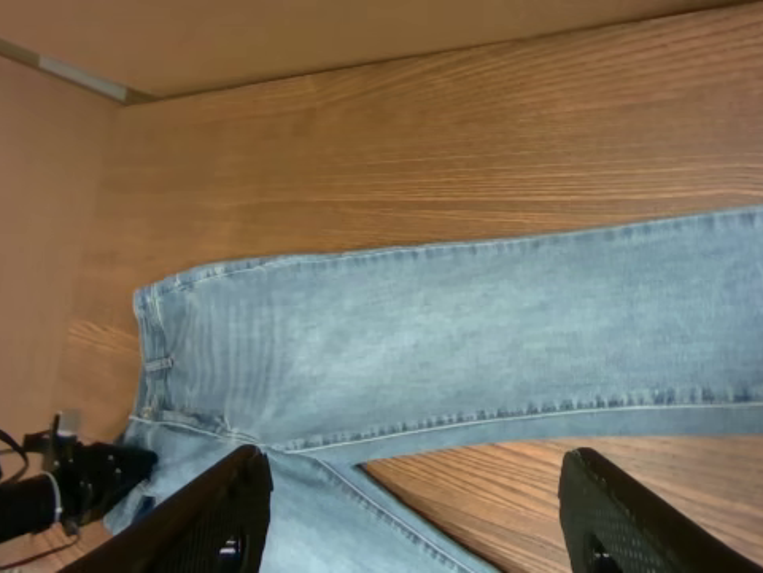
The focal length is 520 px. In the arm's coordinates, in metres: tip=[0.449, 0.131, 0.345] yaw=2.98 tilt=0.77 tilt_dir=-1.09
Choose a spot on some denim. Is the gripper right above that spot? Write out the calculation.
Denim: at (720, 323)
Spot straight below the gripper: (646, 397)
Error right in the image ≈ 0.055 m
Error up in the image ≈ 0.056 m
Image right, in the arm's axes = (cos(yaw), sin(yaw)) = (cos(2.98), sin(2.98)) = (-0.987, 0.161)
Image up, in the arm's axes = (-sin(yaw), cos(yaw)) = (-0.161, -0.987)
Move = error right * image right + error up * image up = 0.055 * (-0.987, 0.161) + 0.056 * (-0.161, -0.987) = (-0.063, -0.046) m
Goal = tip + move = (0.449, 0.131) + (-0.063, -0.046) = (0.386, 0.085) m
Length of the move = sqrt((-0.063)^2 + (-0.046)^2) = 0.078 m
Lined up (within 0.02 m)? 0.078 >= 0.02, so no
